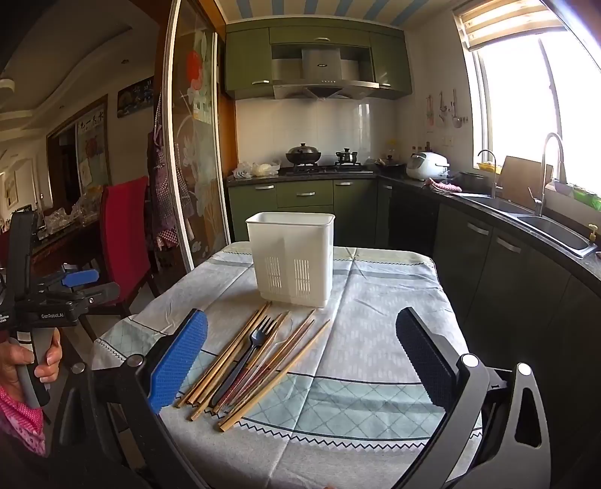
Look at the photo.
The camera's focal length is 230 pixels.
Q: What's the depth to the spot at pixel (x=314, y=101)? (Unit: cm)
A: ~203.4 centimetres
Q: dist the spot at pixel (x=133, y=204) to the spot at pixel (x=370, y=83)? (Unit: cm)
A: ~199.5 centimetres
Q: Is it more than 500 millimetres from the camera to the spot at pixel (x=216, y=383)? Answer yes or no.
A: no
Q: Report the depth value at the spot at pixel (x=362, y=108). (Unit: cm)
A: ~207.6 centimetres
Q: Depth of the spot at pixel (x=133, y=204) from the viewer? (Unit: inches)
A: ~38.6 inches
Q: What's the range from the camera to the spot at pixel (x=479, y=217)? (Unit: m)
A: ~0.733 metres
